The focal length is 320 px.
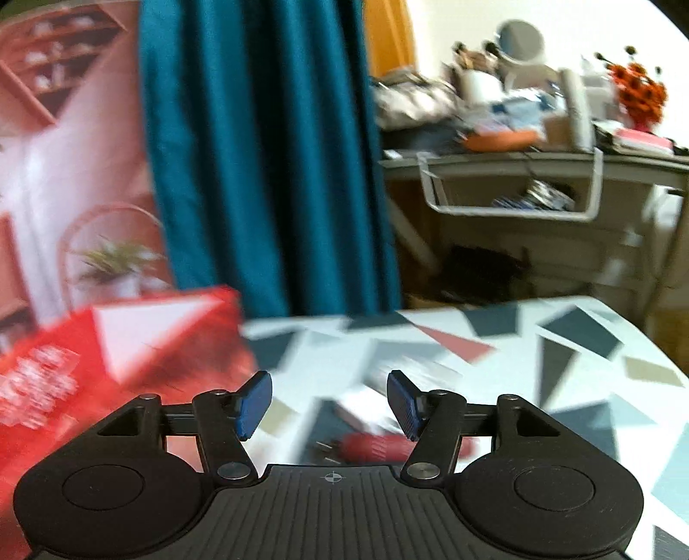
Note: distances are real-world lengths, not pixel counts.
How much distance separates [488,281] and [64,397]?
0.99m

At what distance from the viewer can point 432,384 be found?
279 millimetres

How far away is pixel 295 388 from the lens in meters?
0.36

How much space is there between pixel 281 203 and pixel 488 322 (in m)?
0.40

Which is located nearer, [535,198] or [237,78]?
[237,78]

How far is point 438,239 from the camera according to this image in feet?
3.58

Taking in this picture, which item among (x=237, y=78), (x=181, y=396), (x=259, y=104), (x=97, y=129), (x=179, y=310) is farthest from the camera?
(x=97, y=129)

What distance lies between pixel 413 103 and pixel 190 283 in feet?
2.03

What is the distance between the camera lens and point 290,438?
27.8cm

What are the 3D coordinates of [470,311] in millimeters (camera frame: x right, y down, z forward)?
(226, 17, 479)

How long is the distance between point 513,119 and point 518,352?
625 mm

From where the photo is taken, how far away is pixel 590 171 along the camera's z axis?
36.9 centimetres

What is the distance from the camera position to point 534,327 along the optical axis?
0.39 metres

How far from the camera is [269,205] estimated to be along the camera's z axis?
0.54 m

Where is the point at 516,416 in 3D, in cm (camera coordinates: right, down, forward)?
(5.0, 3.1, 7.2)

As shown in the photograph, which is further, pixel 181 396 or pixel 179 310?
pixel 179 310

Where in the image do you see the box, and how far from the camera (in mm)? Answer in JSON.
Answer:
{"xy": [129, 345], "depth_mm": 338}

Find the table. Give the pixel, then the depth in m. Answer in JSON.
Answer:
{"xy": [560, 345], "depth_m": 0.329}

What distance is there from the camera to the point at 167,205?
0.52 m
